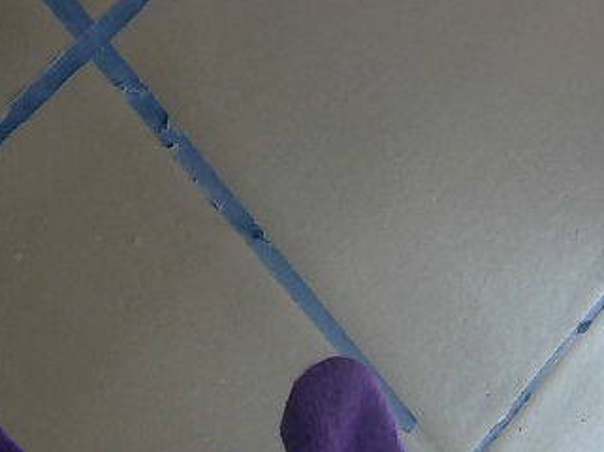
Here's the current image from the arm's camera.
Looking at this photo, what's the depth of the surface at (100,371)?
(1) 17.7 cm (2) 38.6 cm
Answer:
2
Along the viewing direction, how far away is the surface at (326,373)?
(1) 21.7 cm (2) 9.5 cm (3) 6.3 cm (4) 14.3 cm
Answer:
1
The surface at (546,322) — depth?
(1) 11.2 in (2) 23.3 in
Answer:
2
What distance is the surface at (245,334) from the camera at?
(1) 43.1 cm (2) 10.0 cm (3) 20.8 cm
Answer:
1
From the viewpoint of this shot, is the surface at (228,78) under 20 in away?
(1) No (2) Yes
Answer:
2
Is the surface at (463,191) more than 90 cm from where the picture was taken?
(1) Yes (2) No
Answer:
2
